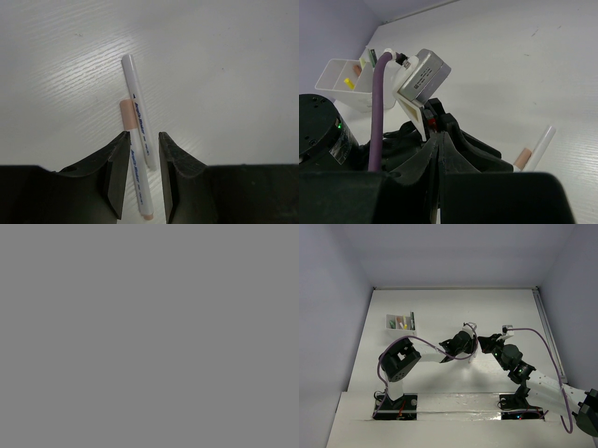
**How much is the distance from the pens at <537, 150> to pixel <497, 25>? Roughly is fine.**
12 inches

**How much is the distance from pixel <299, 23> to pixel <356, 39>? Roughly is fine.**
7 inches

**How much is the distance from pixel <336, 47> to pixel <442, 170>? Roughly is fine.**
32 inches

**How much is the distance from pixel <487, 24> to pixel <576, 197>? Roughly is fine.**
15 inches

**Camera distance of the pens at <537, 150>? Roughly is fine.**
11 inches

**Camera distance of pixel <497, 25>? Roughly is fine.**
18 inches

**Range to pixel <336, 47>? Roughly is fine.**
29 inches

